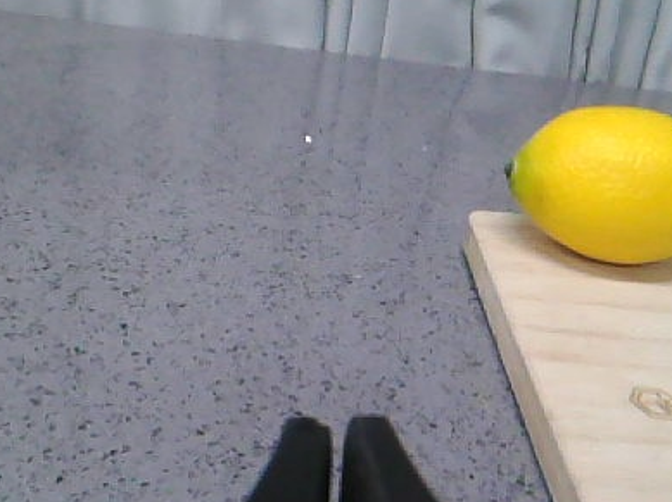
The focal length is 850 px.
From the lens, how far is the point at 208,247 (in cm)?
37.4

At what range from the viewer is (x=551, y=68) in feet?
2.30

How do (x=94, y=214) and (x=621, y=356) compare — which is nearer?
(x=621, y=356)

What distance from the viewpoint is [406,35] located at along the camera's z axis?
680 mm

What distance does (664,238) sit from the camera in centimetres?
34.1

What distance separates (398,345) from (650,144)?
0.418 ft

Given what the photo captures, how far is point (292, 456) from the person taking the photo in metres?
0.10

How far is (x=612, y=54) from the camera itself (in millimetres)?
701

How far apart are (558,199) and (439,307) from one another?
65 mm

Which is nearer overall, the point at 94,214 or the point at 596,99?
the point at 94,214

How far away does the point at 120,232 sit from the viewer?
1.235ft

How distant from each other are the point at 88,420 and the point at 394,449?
185 millimetres

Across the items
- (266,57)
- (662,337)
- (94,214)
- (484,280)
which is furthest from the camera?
(266,57)

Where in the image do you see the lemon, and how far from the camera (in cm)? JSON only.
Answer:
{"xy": [619, 181], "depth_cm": 33.2}

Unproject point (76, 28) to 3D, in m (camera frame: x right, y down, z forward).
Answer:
(-0.195, -0.168, 0.641)

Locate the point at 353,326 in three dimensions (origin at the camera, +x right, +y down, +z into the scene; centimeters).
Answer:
(0.7, 3.0, 33.1)

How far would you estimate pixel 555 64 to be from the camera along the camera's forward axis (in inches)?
27.50
